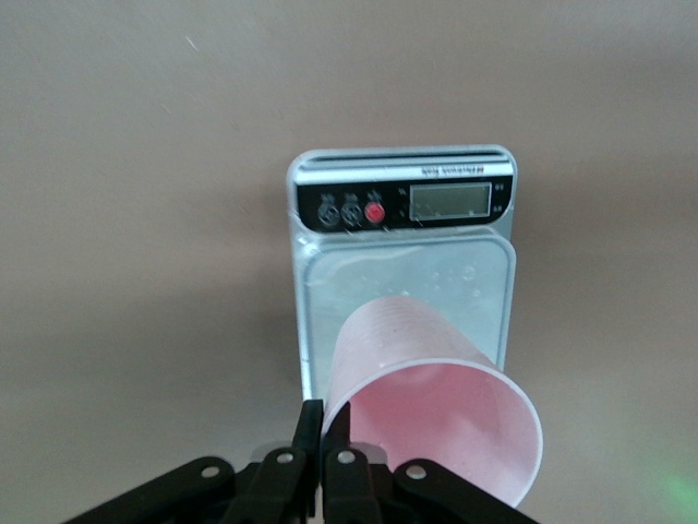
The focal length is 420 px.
Is the spot at pixel (x=675, y=195) further back in the scene than the spot at pixel (x=456, y=75)? Yes or no?
=> yes
Work out how far the spot at pixel (x=680, y=96) is from the camera's viewpoint. Answer in centimetres.
=> 28.9 cm
Need depth of the spot at pixel (x=644, y=111) from the camera. Answer in centimetres.
=> 28.9 cm
I'm wondering how far the spot at pixel (x=158, y=429) is from the spot at pixel (x=43, y=175). Answer in centimetres.
=> 19.9 cm
